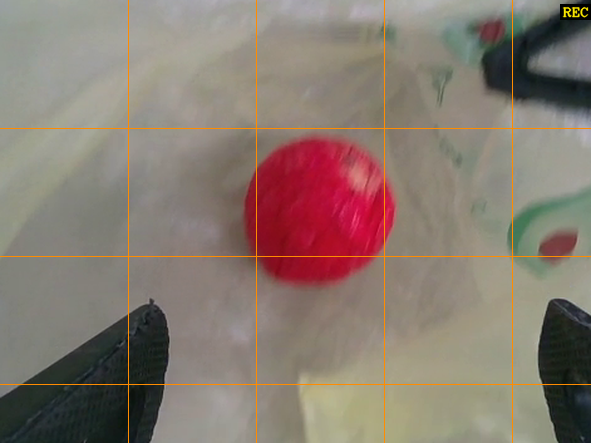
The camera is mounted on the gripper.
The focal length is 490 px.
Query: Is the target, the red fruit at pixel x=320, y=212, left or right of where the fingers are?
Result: left
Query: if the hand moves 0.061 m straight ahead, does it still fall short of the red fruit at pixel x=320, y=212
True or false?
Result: true
